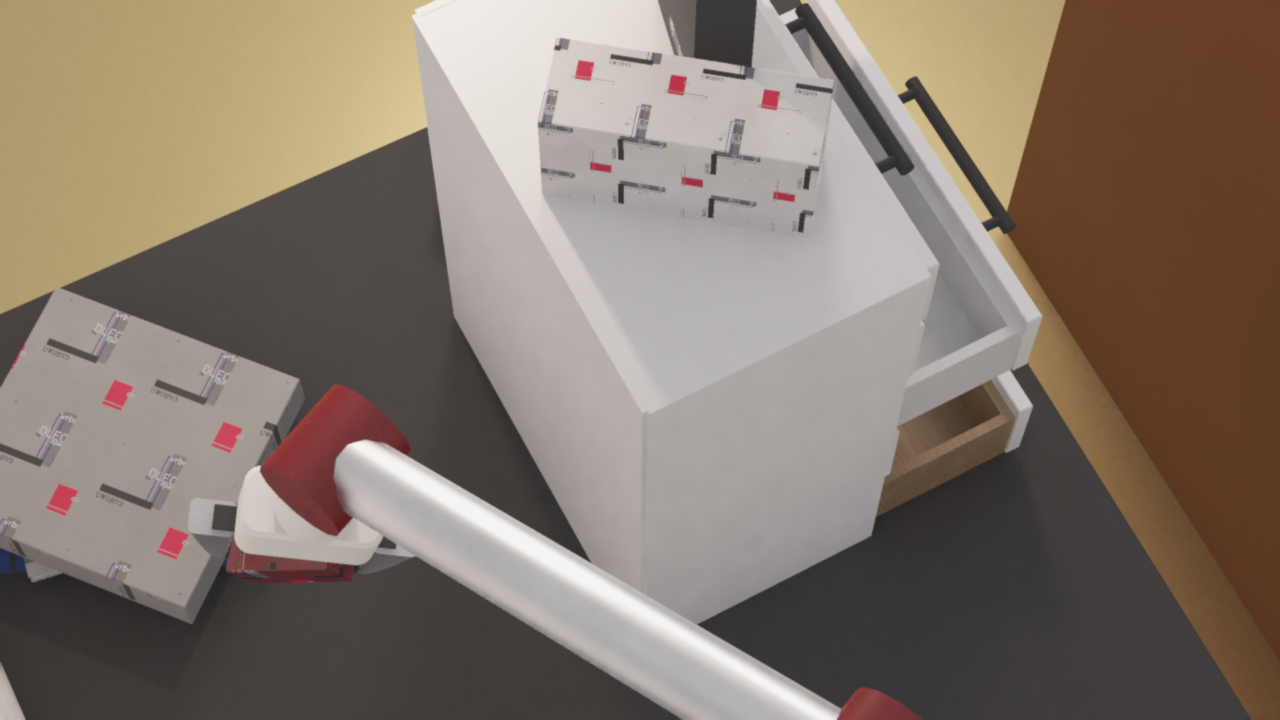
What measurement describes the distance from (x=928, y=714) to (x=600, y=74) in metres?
0.64

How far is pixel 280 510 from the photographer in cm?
168.2

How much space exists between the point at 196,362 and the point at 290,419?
84mm

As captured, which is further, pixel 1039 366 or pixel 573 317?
pixel 1039 366

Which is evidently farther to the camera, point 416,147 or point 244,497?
point 416,147

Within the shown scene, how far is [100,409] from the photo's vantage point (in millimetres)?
2032

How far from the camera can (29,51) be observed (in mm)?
3159

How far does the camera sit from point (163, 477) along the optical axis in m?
2.01

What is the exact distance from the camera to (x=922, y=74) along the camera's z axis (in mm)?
3150

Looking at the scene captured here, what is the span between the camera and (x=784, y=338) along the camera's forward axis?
1630mm

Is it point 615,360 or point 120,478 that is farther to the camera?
point 120,478

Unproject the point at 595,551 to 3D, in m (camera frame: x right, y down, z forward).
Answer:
(-0.034, 0.144, 2.008)

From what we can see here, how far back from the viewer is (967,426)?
2.09m

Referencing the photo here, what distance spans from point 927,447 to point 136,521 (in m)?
0.61

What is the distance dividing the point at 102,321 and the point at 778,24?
63.3cm

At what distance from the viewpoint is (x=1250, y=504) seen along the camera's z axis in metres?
2.74

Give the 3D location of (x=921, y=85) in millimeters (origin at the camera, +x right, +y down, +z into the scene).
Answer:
(207, -202, 1960)

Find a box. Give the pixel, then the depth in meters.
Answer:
(683, 136), 1.581 meters
